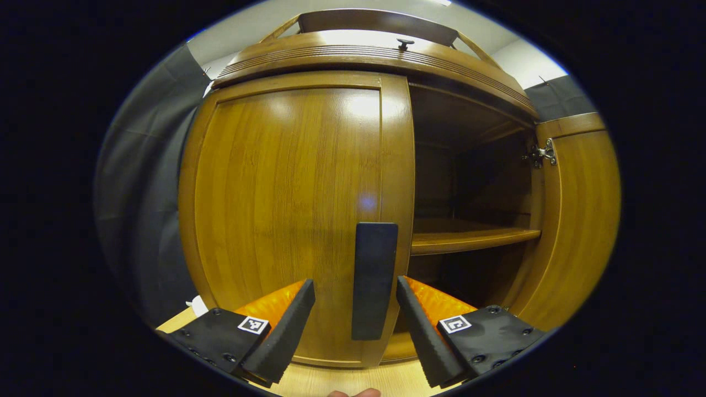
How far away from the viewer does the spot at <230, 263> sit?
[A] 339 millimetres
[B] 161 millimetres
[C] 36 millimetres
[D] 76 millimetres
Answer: B
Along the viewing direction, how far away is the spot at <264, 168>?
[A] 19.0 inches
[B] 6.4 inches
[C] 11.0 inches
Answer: B
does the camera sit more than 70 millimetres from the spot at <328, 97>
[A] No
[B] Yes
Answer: B
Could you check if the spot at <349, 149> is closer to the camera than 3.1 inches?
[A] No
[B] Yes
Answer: A
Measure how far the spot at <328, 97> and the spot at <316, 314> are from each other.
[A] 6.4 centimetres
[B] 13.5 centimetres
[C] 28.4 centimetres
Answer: C
